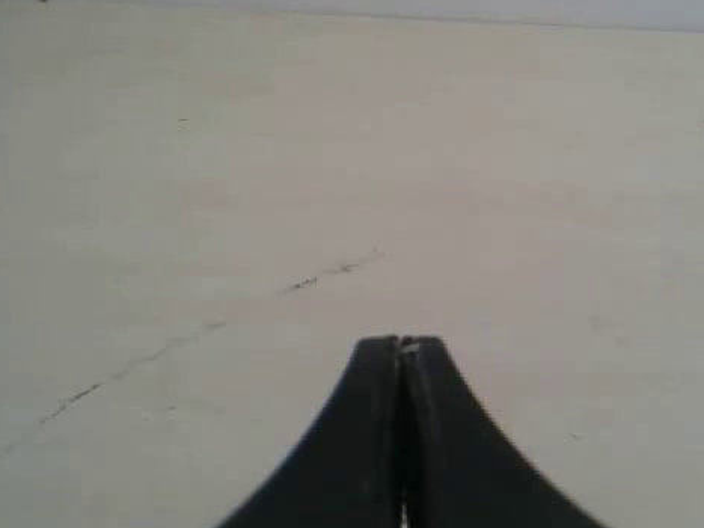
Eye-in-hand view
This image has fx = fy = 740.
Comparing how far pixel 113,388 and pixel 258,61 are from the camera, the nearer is pixel 113,388.
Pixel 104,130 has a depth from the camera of forty-nine centimetres.
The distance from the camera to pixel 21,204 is forty-three centimetres.
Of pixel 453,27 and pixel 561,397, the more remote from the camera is pixel 453,27.
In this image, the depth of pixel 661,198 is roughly forty-six centimetres.
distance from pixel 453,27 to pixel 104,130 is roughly thirty-two centimetres
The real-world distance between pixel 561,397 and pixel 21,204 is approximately thirty-one centimetres.
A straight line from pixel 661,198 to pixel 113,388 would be thirty-three centimetres long.
